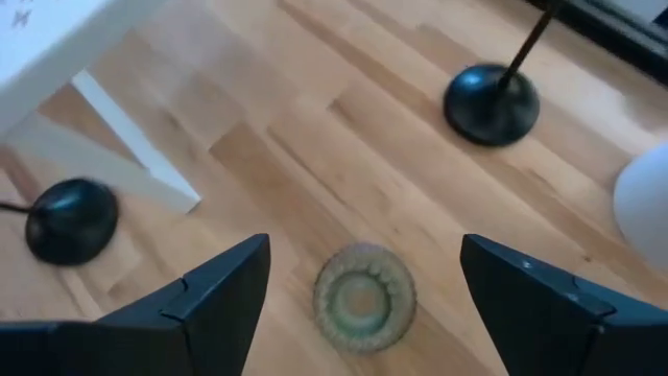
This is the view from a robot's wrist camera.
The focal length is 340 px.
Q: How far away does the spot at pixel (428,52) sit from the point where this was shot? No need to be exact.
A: 28 centimeters.
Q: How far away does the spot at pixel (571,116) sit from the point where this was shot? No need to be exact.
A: 25 centimeters.
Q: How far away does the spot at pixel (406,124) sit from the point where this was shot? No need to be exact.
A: 26 centimeters.
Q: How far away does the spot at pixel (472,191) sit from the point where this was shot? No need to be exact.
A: 24 centimeters.
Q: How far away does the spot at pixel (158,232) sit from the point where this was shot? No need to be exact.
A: 25 centimeters.
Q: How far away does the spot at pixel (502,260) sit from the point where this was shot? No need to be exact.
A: 8 centimeters.
